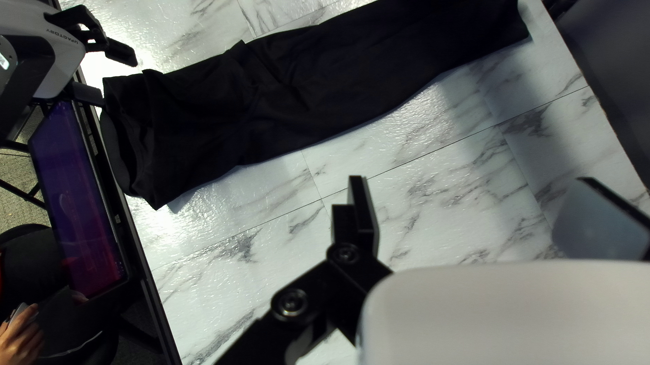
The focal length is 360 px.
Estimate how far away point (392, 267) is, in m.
0.559
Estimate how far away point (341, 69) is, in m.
0.592
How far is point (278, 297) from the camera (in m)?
0.096
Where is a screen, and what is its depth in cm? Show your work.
Position in the image: (77, 202)
Opposite edges: (47, 115), (103, 291)
Size in the image = sqrt((103 - 47)^2 + (291 - 115)^2) = 185 px
Physical size: about 35.0 cm
Depth = focal length * physical size / size in the image = 360 * 35.0 / 185 = 68.1 cm
